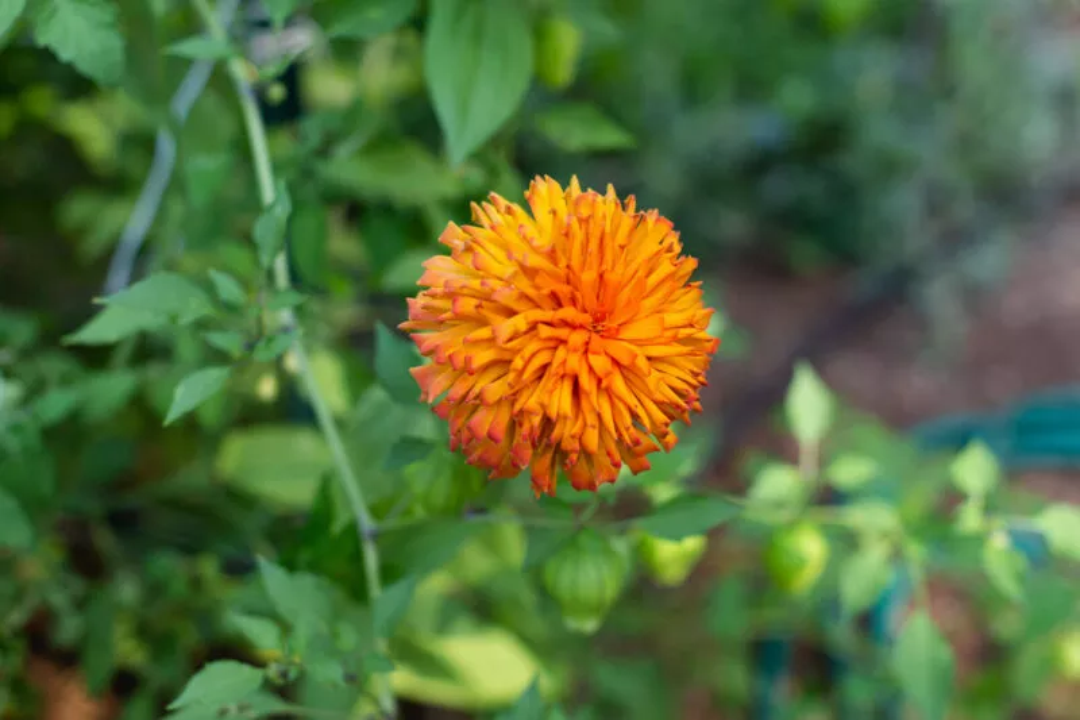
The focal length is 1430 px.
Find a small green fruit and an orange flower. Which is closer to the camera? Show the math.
Small green fruit: at (586, 578), depth ≈ 36.6 cm
Orange flower: at (560, 337), depth ≈ 32.1 cm
Comparison: 32.1 < 36.6
Answer: orange flower
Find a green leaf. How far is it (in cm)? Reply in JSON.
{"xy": [393, 174], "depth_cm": 45.2}
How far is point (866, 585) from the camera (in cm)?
43.4
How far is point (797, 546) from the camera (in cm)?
42.6
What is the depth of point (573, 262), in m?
0.323
